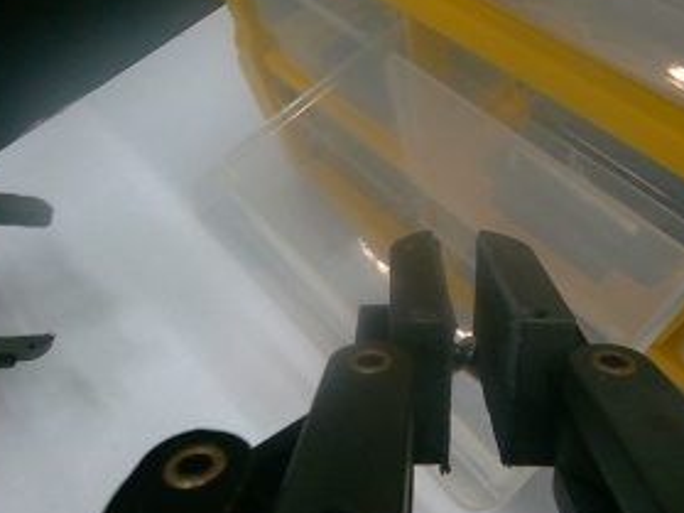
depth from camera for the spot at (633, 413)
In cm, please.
Approximately 5.8 cm
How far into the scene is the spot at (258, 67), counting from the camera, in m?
Approximately 0.301 m
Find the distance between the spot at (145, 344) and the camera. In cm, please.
Approximately 36.4 cm
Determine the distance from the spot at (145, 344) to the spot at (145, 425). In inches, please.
Approximately 2.1 in
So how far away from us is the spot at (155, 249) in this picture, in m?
Approximately 0.398 m
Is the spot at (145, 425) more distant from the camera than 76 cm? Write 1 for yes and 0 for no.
0
